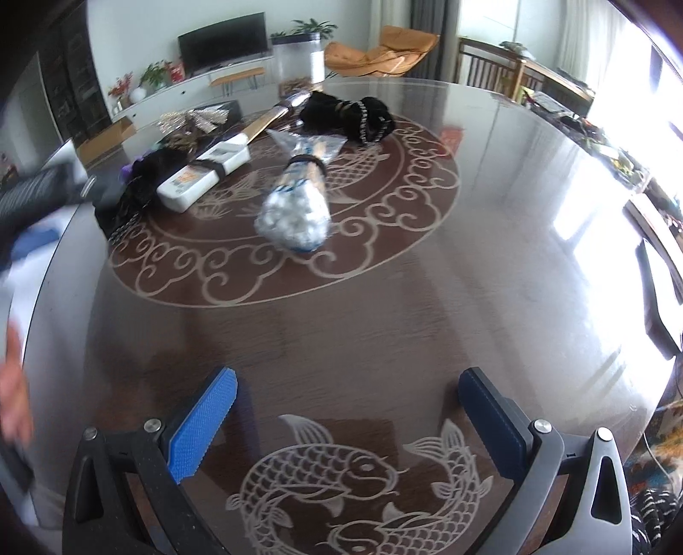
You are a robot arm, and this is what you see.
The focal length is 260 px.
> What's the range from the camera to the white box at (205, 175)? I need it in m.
0.18 m
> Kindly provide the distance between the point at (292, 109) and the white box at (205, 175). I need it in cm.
17 cm
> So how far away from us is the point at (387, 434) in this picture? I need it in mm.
99 mm
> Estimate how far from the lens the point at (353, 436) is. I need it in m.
0.10 m
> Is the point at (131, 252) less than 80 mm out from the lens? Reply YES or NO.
NO
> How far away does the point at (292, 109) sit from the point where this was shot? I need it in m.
0.27 m
